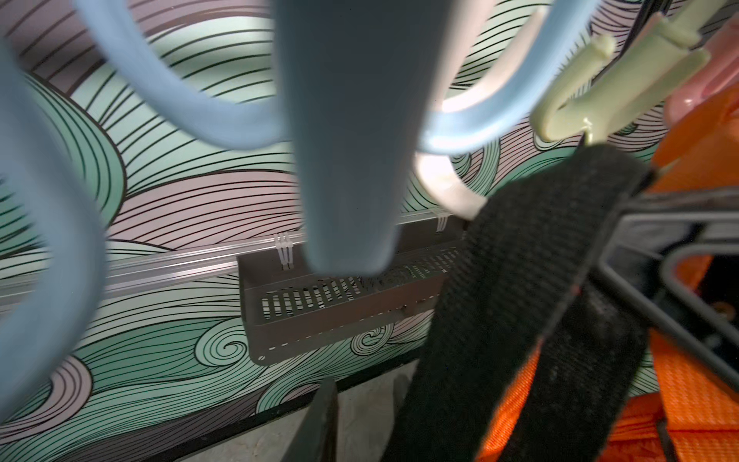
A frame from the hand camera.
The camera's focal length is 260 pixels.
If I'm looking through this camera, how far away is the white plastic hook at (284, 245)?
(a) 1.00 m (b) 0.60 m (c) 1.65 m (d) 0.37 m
d

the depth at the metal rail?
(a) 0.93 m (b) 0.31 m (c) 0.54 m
b

